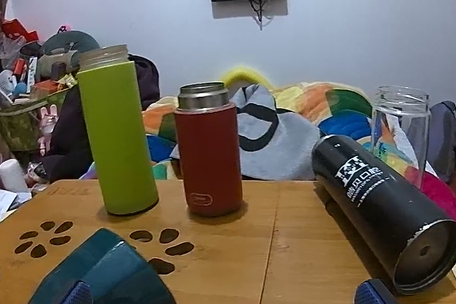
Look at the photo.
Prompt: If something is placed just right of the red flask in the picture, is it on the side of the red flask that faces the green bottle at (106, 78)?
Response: No.

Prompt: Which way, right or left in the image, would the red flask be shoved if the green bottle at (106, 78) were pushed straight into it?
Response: Right.

